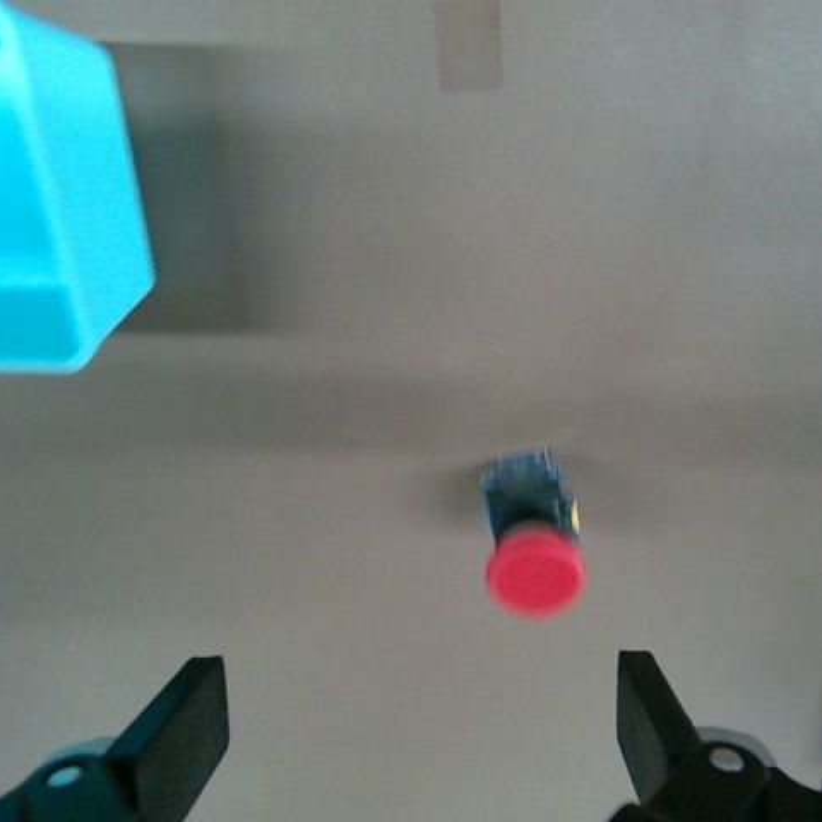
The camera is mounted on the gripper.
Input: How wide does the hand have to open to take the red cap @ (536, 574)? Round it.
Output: It's about 4 cm across.
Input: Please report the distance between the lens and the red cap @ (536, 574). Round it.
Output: It's about 25 cm away.
